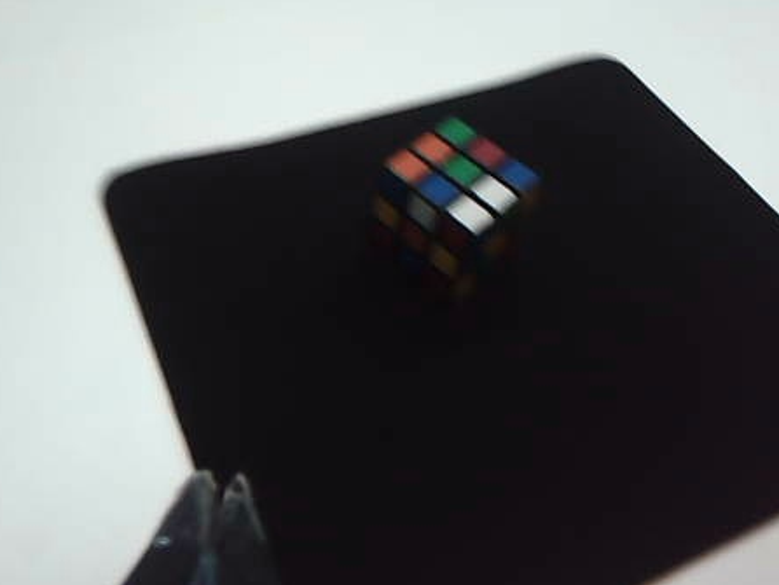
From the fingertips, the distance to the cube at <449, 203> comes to 292 millimetres.
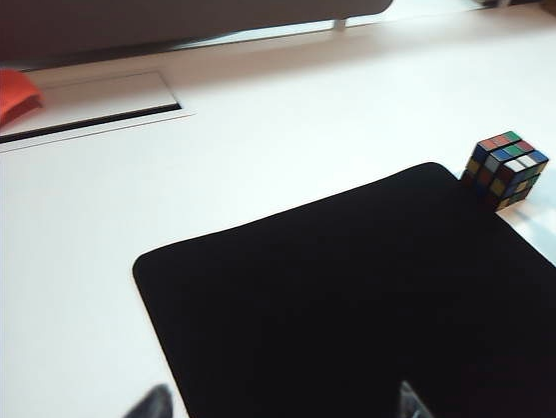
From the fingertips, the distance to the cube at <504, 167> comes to 437 millimetres.
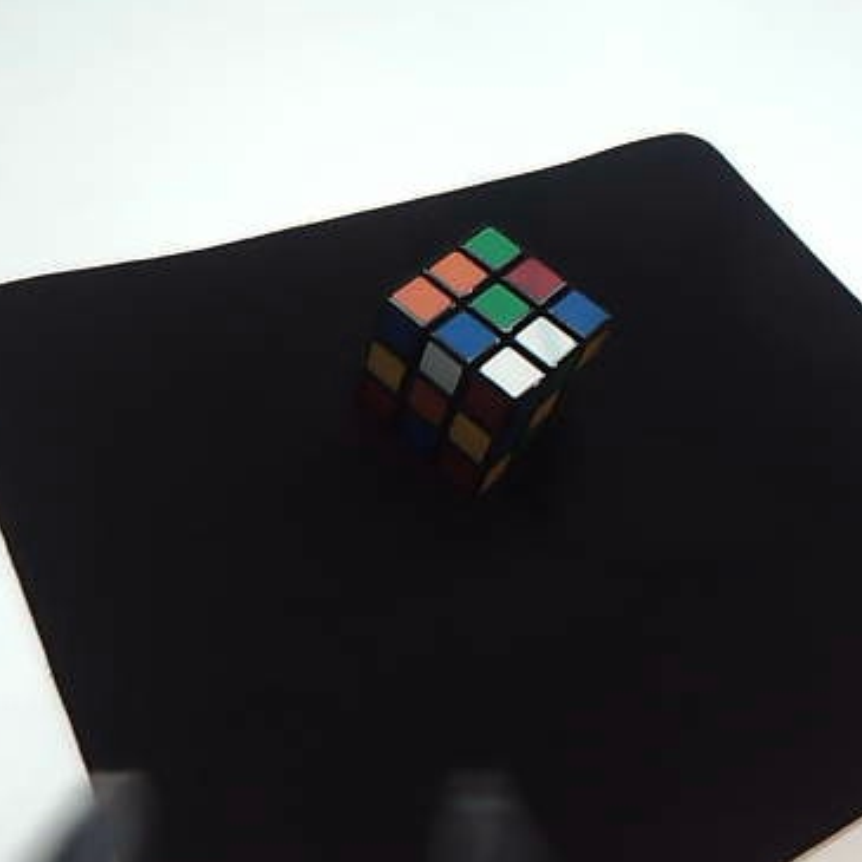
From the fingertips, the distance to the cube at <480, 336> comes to 256 millimetres.
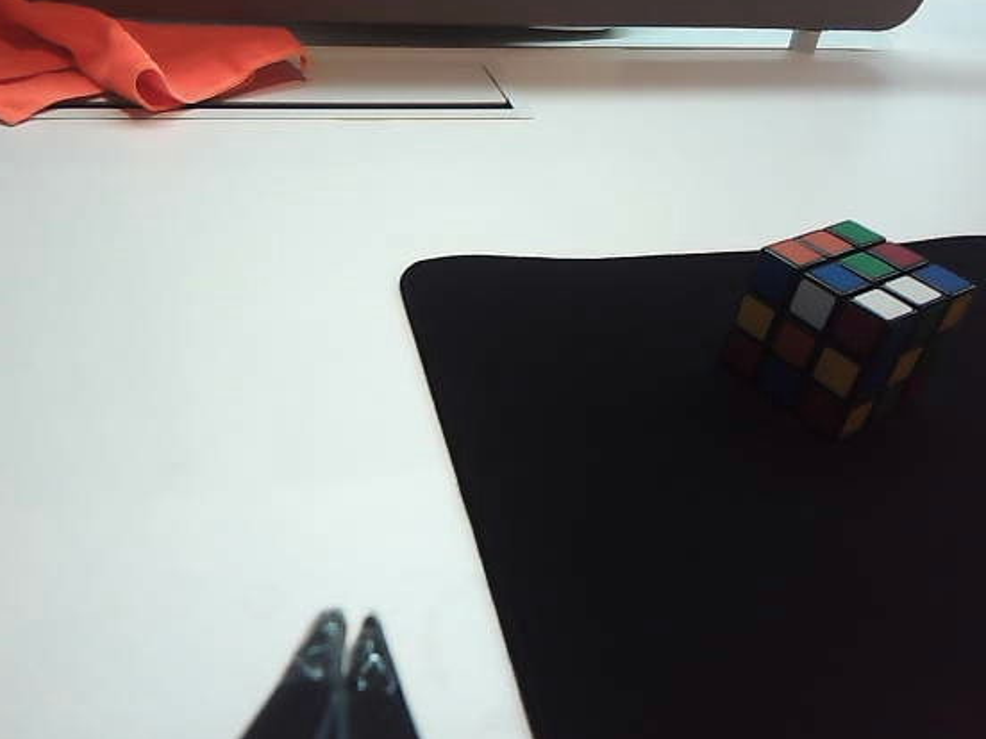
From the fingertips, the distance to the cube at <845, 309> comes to 258 millimetres.
